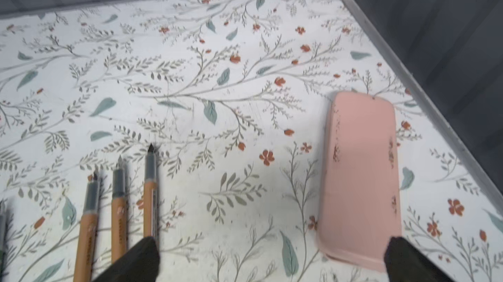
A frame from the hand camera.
If we only count the gripper's forward direction, how far is the pink case near (360, 180) from the fingertips?
Options: 75 mm | 110 mm | 51 mm | 162 mm

110 mm

Sideways, where's the pink case near (360, 180) compared to the fingertips?
Options: right 78 mm | left 78 mm

right 78 mm

How far from the camera would you say the gold pens near (118, 223) is?
Options: 39 mm | 211 mm | 121 mm | 69 mm

211 mm

